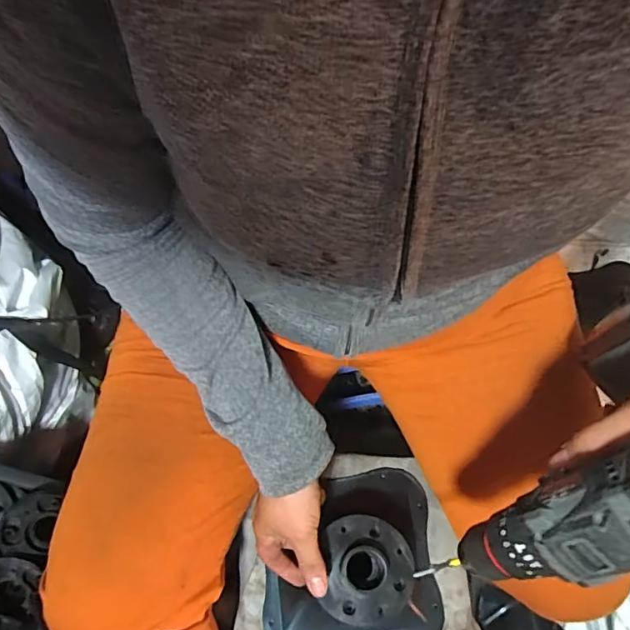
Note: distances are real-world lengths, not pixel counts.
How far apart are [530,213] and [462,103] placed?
0.064 metres

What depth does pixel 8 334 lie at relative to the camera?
0.636 m

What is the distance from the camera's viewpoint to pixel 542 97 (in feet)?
0.707

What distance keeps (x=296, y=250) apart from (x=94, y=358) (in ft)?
2.108

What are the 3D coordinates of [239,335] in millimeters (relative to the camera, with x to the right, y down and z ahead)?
(-58, 19, 394)

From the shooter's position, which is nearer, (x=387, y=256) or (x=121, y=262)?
(x=387, y=256)

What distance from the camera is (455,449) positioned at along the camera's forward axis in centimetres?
49.1

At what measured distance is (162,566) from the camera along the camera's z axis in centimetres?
36.0

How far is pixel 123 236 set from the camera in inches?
13.58

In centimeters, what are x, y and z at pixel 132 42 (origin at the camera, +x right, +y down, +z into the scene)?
(-6.3, -9.0, 18.9)

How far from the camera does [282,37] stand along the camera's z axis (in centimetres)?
19.7

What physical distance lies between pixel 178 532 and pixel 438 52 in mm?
345

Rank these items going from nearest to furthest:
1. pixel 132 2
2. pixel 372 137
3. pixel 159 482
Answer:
pixel 132 2
pixel 372 137
pixel 159 482

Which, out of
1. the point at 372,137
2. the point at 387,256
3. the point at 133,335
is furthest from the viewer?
the point at 133,335

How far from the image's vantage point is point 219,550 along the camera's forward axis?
42.0cm

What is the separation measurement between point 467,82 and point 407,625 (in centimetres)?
48.6

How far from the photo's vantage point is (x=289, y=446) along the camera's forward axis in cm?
39.0

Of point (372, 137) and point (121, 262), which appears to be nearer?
point (372, 137)

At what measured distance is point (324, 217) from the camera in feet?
0.811

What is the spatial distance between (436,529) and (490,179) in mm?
417

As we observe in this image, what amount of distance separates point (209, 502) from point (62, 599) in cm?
12.7

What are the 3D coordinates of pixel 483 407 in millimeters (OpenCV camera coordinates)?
(152, 89, 475)

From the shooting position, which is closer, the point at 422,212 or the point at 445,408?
the point at 422,212
